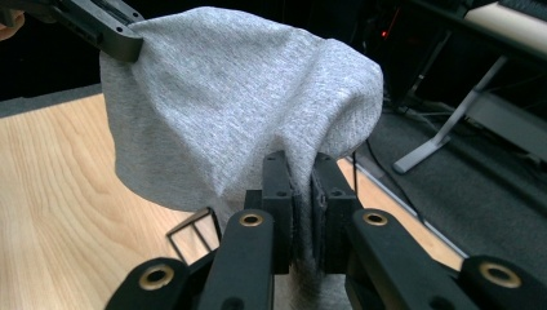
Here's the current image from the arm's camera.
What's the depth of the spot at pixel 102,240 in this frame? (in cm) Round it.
It's 33 cm away.

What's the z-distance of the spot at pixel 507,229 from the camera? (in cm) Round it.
I'd say 130 cm.

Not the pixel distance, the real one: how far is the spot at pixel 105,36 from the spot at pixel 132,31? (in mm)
approx 15 mm

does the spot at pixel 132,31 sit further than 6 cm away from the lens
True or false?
true

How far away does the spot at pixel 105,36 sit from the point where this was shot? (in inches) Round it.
Estimated at 6 in.

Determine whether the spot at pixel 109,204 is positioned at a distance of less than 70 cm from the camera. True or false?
true

